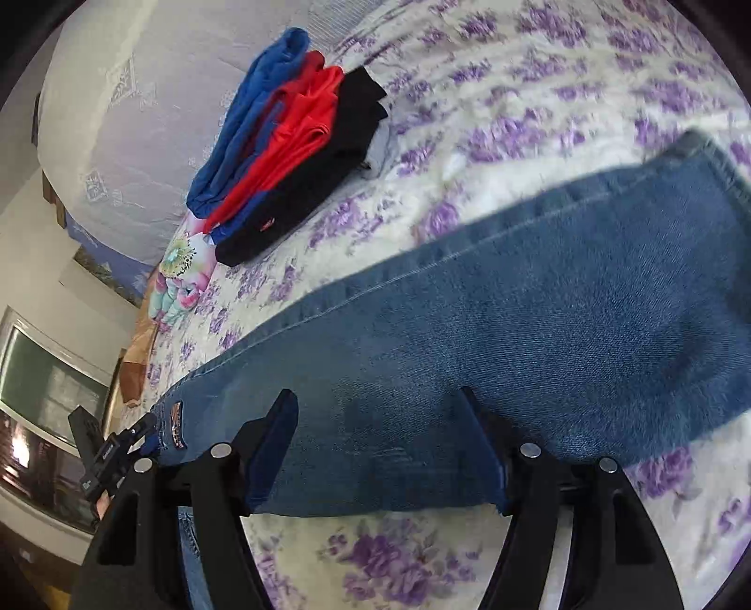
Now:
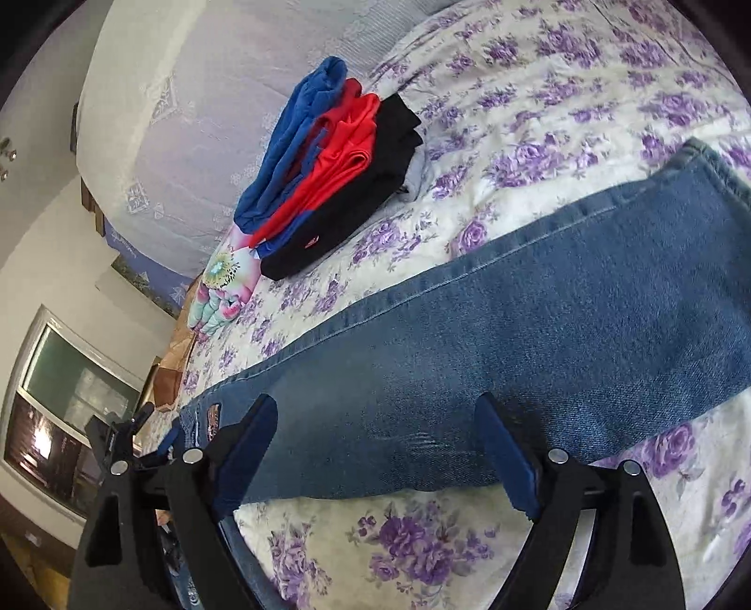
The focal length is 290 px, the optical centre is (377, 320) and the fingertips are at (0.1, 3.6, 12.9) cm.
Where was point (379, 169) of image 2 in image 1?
[340, 145]
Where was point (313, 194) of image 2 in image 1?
[268, 173]
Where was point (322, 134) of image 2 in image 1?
[278, 108]
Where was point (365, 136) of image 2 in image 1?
[325, 109]
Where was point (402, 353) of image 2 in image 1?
[367, 354]
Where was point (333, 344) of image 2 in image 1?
[289, 338]
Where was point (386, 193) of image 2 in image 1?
[346, 170]
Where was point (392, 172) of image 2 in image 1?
[353, 148]
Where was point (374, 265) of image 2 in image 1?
[332, 249]
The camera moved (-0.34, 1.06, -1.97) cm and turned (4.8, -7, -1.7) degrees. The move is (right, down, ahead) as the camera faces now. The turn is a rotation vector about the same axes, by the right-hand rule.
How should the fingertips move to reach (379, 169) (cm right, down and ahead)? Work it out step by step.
In image 1: (340, 145)
Lens distortion: too large to triangulate
Depth ≈ 26.0 cm
Right of the camera ≈ 0.3 cm
Down from the camera ≈ -15.0 cm
From the fingertips = (right, down, depth) - fingertips = (0.3, -15.0, 26.0) - (0.1, 3.6, 12.9) = (0.2, -18.6, 13.1) cm
If I closed now, would that point be between the fingertips? no
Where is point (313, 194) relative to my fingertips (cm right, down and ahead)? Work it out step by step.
In image 1: (268, 173)
Lens distortion: too large to triangulate
Depth ≈ 30.0 cm
Right of the camera ≈ -7.2 cm
Down from the camera ≈ -14.2 cm
From the fingertips = (right, down, depth) - fingertips = (-7.2, -14.2, 30.0) - (0.1, 3.6, 12.9) = (-7.3, -17.8, 17.1) cm
If I closed now, would that point be between the fingertips? no
